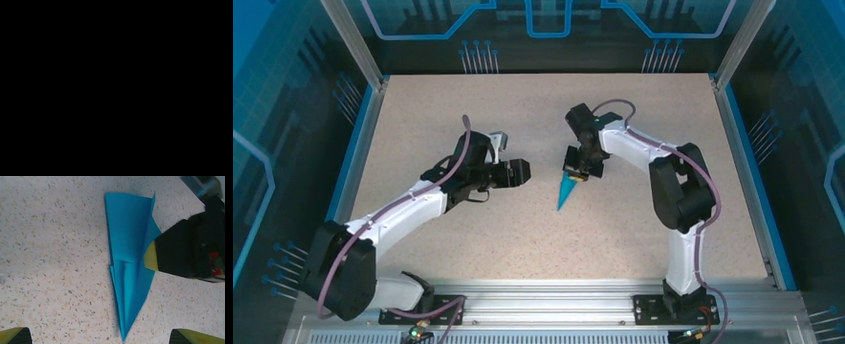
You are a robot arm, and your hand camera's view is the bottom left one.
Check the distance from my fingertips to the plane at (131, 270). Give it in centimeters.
19.0 cm.

